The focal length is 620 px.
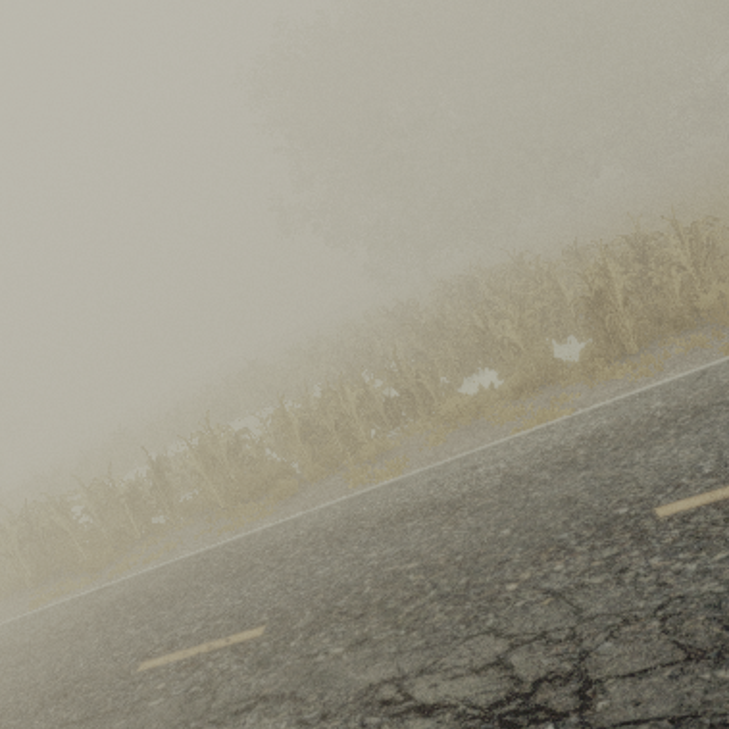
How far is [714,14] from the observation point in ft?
111

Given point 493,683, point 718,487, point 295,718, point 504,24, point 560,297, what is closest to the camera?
point 493,683

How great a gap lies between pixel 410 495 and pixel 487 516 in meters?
1.85

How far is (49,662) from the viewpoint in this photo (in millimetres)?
8077

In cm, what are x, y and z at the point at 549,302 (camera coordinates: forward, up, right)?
(1467, 126, 404)

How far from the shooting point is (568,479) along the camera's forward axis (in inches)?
277

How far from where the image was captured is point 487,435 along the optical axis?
10.4m

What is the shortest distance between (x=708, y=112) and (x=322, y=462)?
3251 cm

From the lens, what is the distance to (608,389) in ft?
33.0

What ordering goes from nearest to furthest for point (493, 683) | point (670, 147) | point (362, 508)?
point (493, 683) < point (362, 508) < point (670, 147)

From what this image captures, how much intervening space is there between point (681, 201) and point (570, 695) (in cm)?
2400

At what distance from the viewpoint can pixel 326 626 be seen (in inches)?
237

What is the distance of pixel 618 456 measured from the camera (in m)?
7.09

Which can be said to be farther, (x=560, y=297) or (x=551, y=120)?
(x=551, y=120)

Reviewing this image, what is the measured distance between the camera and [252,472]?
534 inches

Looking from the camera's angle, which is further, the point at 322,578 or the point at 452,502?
the point at 452,502

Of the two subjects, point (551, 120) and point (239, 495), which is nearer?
point (239, 495)

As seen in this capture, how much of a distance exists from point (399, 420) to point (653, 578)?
936 cm

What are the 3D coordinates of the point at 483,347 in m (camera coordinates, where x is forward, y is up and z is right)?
(14.16, 0.28, 2.55)

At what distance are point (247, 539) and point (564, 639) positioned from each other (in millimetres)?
6419
